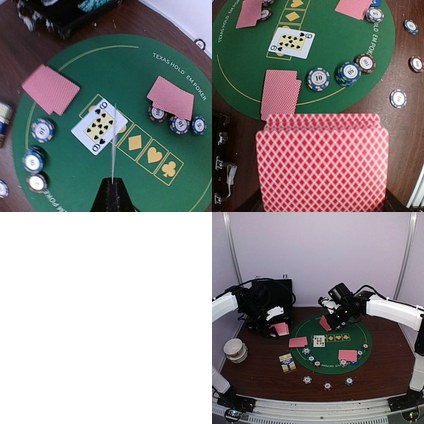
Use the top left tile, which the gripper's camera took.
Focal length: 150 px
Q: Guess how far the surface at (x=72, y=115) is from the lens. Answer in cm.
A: 27.4cm
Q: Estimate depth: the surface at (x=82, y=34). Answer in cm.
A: 32.1cm
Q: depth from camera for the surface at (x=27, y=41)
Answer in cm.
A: 31.2cm
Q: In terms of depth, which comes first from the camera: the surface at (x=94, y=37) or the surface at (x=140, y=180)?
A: The surface at (x=140, y=180)
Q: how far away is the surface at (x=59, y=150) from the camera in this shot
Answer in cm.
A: 25.7cm
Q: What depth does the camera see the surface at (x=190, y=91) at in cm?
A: 30.0cm
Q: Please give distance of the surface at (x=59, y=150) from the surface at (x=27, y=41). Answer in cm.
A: 26.9cm
